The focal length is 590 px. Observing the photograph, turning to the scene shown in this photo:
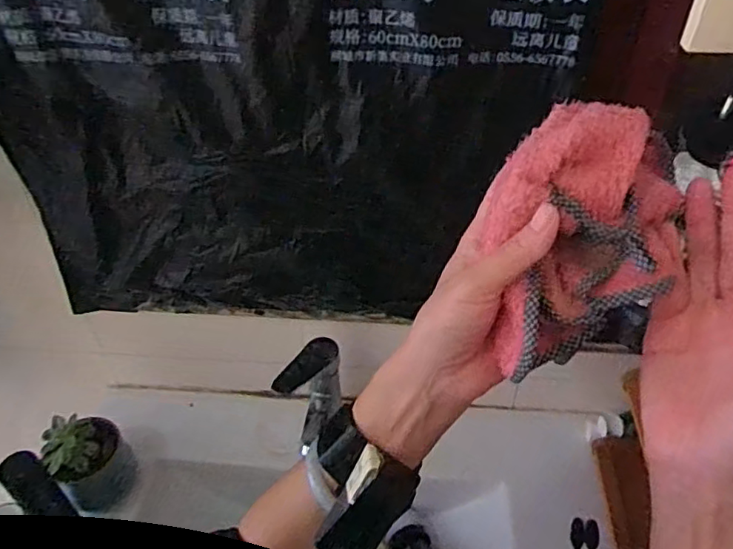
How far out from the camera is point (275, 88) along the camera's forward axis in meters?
0.547

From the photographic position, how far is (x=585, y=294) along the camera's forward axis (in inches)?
12.75

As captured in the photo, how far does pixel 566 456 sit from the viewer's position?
29.37 inches

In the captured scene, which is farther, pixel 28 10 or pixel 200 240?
pixel 200 240

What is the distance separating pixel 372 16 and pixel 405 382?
321mm

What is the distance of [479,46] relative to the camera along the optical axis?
1.656ft

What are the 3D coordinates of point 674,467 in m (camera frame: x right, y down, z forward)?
(0.164, 0.103, 0.312)

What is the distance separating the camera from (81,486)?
2.360 ft

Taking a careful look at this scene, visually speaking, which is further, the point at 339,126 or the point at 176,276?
the point at 176,276

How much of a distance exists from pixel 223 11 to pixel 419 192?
0.249 meters

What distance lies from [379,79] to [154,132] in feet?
0.757

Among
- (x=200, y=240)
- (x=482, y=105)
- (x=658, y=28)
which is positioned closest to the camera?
(x=658, y=28)

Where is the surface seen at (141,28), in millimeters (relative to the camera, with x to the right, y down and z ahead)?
(-197, -216, 515)

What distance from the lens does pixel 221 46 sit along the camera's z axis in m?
0.519

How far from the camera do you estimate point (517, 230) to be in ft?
1.034

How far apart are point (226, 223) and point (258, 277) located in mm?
85

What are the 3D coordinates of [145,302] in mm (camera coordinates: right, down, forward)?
(-277, 35, 737)

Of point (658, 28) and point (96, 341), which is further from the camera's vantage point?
point (96, 341)

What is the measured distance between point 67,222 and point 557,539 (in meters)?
0.668

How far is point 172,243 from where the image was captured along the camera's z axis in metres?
0.668

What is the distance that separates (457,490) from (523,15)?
596 millimetres

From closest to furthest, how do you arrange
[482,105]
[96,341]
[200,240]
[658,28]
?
[658,28] < [482,105] < [200,240] < [96,341]

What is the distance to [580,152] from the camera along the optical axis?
0.311 metres
